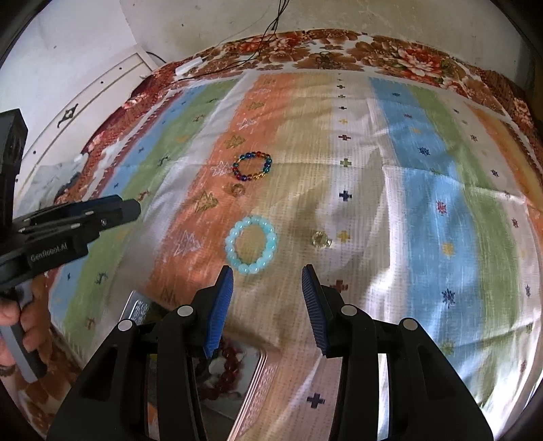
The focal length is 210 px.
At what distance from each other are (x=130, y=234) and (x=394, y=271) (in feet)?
1.22

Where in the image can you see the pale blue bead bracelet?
(251, 245)

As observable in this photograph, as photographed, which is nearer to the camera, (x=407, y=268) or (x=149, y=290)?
(x=407, y=268)

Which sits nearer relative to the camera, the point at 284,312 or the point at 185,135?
the point at 284,312

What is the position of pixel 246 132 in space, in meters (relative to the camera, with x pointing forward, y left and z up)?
(0.368, 0.047, 0.170)

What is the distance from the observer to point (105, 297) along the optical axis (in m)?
0.23

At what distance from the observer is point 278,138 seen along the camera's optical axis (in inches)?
13.30

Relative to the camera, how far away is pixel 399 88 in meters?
0.39

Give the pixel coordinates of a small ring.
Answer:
(238, 191)

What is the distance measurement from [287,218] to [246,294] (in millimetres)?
101

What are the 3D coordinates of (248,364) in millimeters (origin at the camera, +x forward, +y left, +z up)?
(166, 22, -136)

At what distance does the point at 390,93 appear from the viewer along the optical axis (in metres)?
0.38

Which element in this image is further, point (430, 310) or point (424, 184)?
point (424, 184)

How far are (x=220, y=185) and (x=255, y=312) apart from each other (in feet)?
0.63

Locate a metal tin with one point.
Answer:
[251,390]

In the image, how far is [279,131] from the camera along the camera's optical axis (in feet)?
1.14

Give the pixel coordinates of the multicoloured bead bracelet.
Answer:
(252, 166)

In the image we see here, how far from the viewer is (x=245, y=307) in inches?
8.00

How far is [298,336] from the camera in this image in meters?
0.18

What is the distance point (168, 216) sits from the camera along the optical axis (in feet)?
0.95

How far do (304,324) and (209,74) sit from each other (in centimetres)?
86.3
